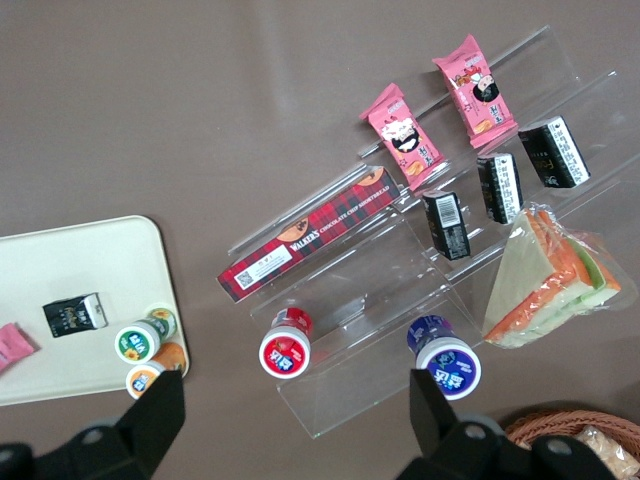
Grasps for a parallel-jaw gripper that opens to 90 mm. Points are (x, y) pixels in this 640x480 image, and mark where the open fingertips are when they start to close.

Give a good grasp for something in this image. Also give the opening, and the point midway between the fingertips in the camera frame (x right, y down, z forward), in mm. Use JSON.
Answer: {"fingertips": [[71, 289], [86, 333]], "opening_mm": 73, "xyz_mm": [-378, 110, 588]}

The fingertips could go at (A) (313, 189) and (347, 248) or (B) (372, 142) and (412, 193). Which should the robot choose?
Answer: A

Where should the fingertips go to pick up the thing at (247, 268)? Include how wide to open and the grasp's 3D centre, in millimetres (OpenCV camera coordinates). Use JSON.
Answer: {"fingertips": [[293, 211], [322, 254]], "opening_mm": 65, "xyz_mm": [-20, -9, 480]}

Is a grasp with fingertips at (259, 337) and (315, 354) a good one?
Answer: Yes

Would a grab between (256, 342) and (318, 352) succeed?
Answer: Yes

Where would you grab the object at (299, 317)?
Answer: [[256, 334], [319, 353]]

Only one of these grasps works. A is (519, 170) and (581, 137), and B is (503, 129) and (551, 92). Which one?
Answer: A

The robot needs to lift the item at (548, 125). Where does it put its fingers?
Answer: [[525, 171], [574, 135]]

